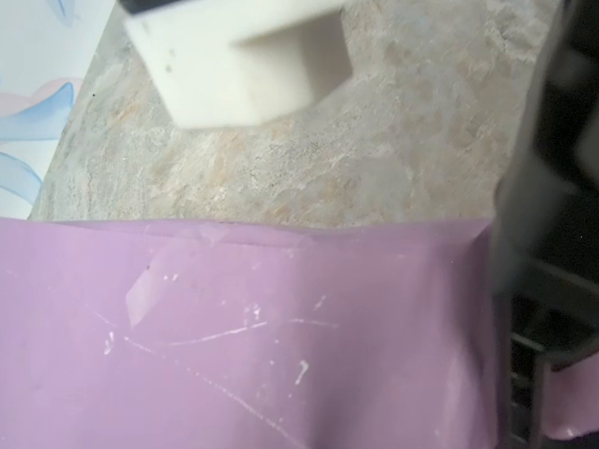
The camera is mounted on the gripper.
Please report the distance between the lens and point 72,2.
487 millimetres
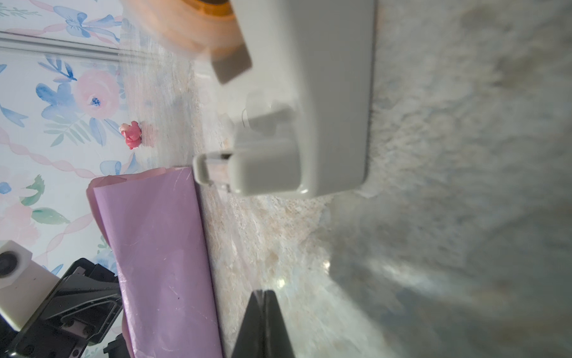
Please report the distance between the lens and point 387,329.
80 millimetres
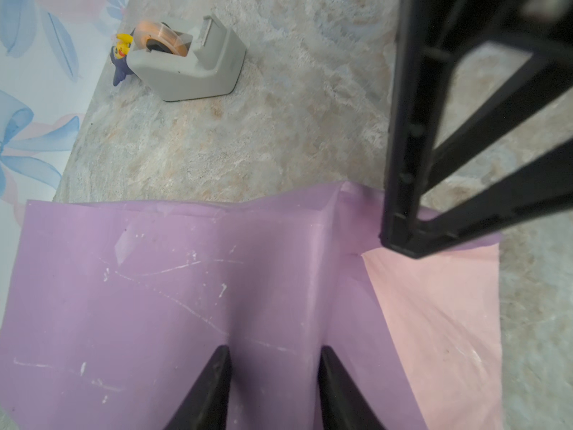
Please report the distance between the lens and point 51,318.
134 millimetres
